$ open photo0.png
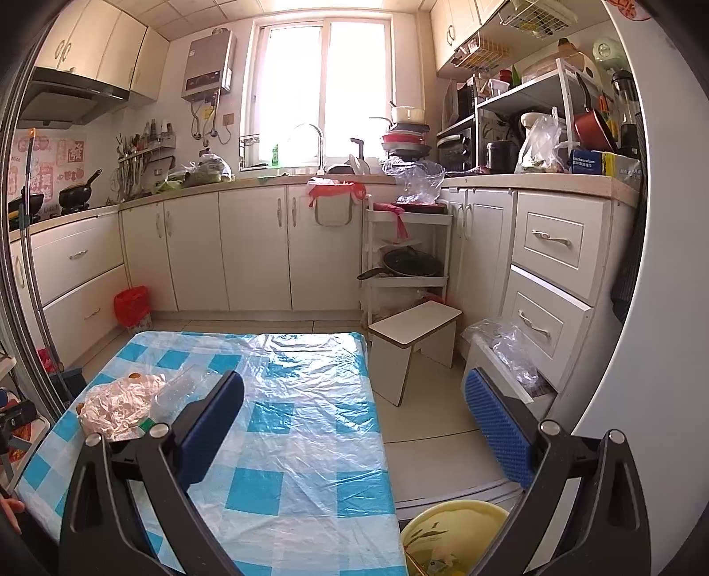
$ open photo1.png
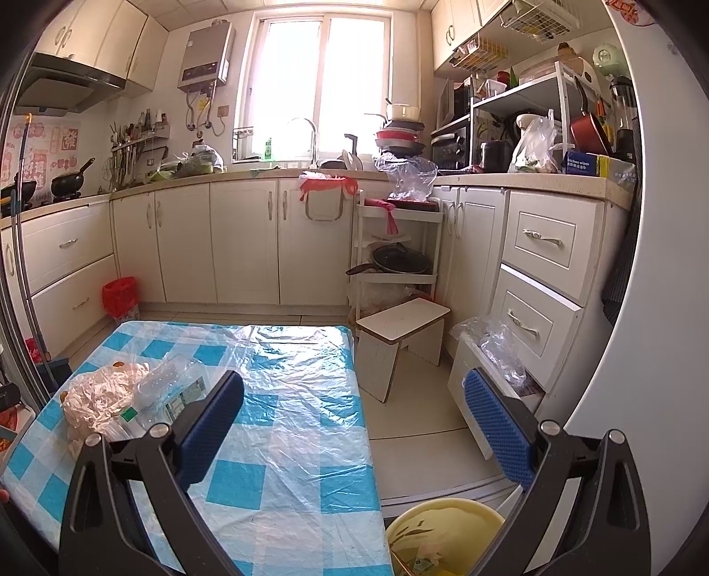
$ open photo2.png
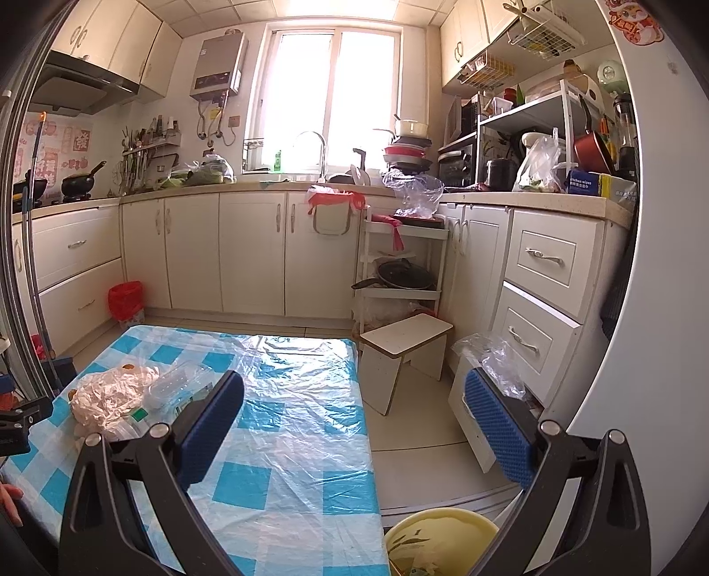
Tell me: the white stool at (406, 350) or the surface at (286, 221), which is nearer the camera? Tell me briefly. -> Going with the white stool at (406, 350).
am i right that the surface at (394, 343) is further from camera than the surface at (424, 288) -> no
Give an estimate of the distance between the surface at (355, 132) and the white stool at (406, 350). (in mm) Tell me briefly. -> Just about 1578mm.
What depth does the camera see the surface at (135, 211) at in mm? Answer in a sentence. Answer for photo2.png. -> That's 1171mm.
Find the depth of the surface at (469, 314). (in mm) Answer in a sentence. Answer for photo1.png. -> The camera is 908mm from the surface at (469, 314).
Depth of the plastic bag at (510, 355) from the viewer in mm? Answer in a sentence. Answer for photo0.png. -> The depth is 613mm.
